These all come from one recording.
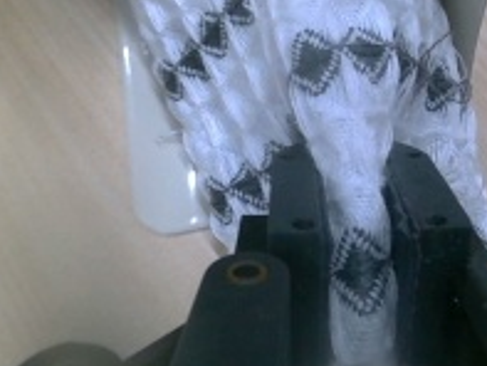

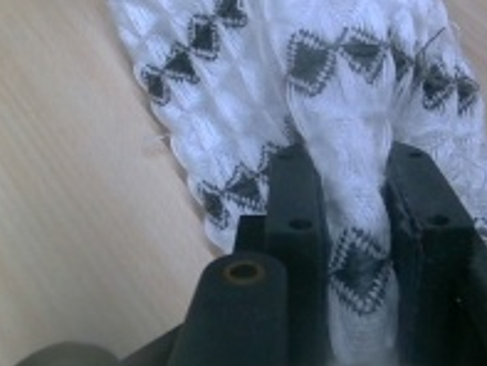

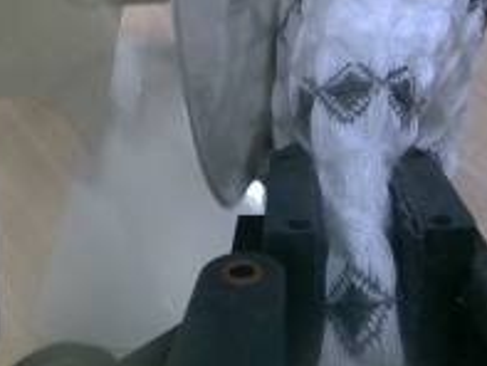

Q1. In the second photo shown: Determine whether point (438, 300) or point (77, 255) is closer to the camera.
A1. point (438, 300)

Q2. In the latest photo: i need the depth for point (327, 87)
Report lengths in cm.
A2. 9.7 centimetres

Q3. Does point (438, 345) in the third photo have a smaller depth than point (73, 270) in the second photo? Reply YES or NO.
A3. YES

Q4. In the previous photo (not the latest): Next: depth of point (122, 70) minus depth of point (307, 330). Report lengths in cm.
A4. 7.7 centimetres

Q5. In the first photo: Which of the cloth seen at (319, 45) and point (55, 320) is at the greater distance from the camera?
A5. point (55, 320)

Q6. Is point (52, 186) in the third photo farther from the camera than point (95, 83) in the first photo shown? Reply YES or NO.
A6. YES

